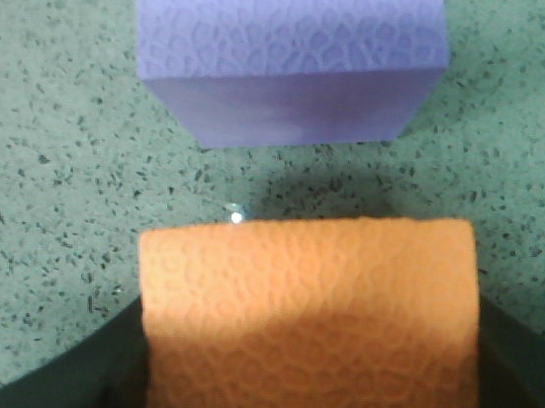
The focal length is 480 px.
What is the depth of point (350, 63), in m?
0.093
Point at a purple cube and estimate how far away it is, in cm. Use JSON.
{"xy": [259, 59], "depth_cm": 9.4}
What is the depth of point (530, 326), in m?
0.142
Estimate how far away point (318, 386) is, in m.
0.081
